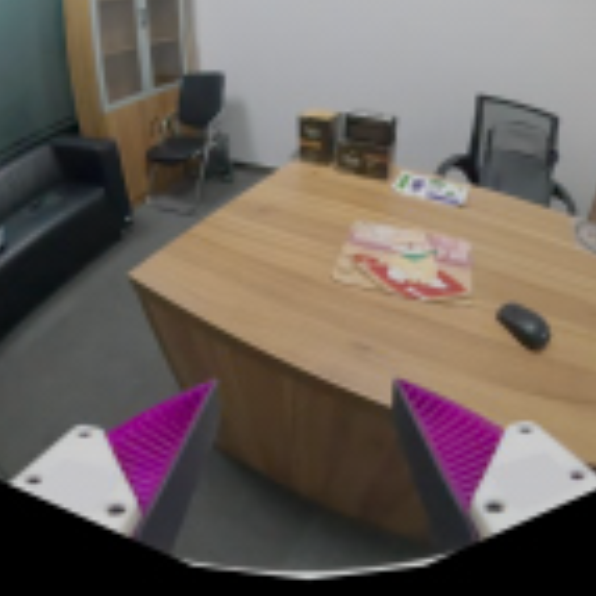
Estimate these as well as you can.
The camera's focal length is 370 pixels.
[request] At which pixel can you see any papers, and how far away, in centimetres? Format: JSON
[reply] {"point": [402, 256], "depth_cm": 69}
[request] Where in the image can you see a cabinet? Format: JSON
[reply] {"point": [127, 68]}
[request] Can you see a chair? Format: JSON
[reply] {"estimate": true}
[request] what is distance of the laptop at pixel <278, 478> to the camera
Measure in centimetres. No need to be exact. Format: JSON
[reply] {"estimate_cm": null}
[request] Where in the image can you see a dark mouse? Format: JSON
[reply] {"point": [523, 323]}
